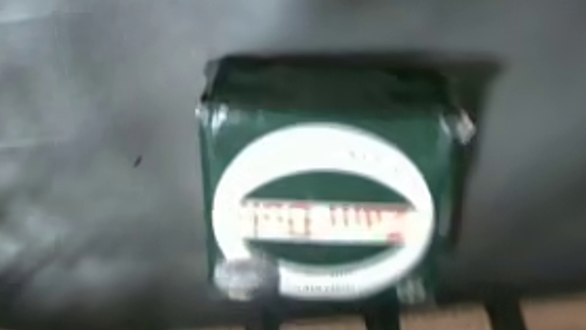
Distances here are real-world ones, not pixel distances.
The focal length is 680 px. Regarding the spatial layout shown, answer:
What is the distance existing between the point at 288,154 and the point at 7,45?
0.08 meters

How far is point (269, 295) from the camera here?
0.19 metres

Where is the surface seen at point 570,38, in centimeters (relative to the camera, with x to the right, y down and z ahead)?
(7.2, -3.3, 17.1)

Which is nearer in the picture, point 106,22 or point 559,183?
point 106,22

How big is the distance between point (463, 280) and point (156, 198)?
9.8 cm

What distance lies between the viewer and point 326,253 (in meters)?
0.18

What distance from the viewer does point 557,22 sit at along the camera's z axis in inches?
6.62

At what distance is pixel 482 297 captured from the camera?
210mm

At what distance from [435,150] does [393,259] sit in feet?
0.11

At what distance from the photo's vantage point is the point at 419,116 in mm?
165

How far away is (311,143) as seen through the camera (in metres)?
0.17

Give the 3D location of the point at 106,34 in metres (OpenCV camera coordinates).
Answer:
(-0.048, -0.034, 0.177)

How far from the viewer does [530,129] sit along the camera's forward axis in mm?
186

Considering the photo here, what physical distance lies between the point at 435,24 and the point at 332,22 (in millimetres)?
26

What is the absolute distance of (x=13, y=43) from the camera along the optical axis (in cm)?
17.9

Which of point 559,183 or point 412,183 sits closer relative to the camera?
point 412,183

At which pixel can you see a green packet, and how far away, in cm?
(335, 177), 17.1 cm

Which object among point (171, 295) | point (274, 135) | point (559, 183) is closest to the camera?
point (274, 135)
